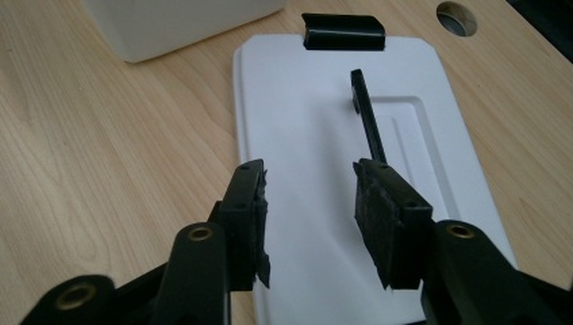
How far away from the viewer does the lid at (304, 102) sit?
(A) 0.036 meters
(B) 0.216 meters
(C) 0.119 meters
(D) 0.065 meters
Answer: B
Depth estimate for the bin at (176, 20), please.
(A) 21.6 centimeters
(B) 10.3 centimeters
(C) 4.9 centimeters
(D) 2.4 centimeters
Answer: A
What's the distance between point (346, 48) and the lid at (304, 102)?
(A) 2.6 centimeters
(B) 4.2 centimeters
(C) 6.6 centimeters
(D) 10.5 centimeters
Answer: C
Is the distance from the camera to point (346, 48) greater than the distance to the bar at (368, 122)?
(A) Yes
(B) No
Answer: A
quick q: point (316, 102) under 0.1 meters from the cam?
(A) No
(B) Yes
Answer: A
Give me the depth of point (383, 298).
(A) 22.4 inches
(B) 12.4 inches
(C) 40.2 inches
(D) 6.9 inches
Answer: D
